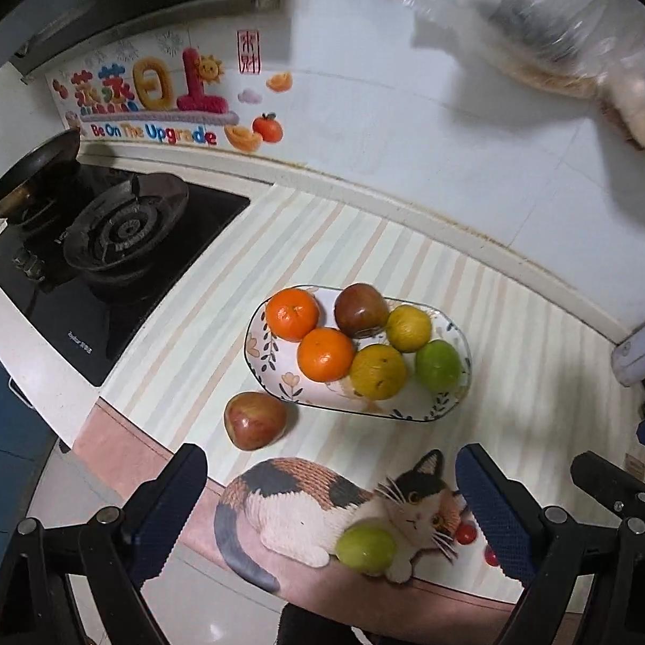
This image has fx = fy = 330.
### Determine the physical width of the reddish apple @ [254, 418].
6.3 cm

### Estimate the distance that separates the plate @ [272, 357] and the black gas stove @ [86, 261].
36.9 cm

### Work out how far the black gas stove is from the camera's viewpoint.
41.4 cm

